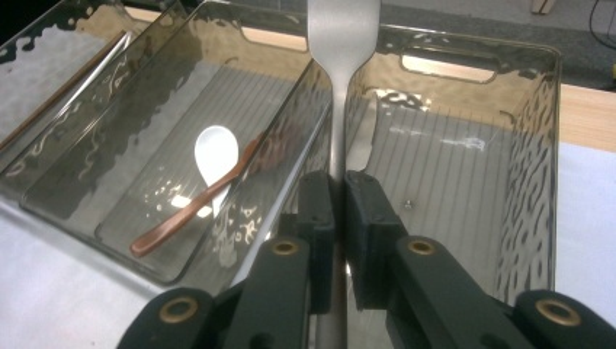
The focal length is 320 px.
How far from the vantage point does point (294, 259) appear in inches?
2.61

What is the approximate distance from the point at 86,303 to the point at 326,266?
0.939 ft

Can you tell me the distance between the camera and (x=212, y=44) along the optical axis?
0.374m

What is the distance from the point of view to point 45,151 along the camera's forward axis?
0.274 meters

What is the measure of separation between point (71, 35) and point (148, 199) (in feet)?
0.858

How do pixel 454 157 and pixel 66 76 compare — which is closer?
pixel 454 157

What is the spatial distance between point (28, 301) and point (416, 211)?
0.347 meters

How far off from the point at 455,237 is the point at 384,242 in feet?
0.684

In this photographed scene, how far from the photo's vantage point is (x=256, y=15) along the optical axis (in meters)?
0.322

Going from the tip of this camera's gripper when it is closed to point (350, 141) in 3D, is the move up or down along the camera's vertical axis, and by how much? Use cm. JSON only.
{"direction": "up", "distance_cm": 3.9}

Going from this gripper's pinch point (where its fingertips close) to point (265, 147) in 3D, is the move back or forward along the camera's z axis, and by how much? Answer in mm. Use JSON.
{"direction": "forward", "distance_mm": 126}

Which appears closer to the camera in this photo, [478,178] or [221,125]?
[478,178]

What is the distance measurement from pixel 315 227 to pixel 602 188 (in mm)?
302

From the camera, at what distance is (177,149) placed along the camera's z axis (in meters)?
0.334

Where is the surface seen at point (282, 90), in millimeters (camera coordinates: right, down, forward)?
(-28, -94, 355)

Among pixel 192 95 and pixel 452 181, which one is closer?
pixel 452 181

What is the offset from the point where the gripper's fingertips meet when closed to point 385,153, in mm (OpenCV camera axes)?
(65, -27, 188)

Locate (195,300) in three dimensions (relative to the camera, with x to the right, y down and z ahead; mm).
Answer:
(-21, 23, 58)

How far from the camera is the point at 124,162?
304 millimetres

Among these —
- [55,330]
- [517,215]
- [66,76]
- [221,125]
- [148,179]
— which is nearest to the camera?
[517,215]

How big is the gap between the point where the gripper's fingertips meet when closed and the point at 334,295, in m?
0.038

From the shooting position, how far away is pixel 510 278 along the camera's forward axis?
0.209 m

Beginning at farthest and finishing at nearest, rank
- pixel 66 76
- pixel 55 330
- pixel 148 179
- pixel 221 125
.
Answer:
pixel 66 76, pixel 221 125, pixel 148 179, pixel 55 330

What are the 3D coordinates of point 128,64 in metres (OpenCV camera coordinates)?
(-0.181, -0.111, 0.316)

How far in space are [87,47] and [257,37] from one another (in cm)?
24.8

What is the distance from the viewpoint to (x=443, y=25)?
1.300 m

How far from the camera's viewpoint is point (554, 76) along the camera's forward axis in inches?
9.29
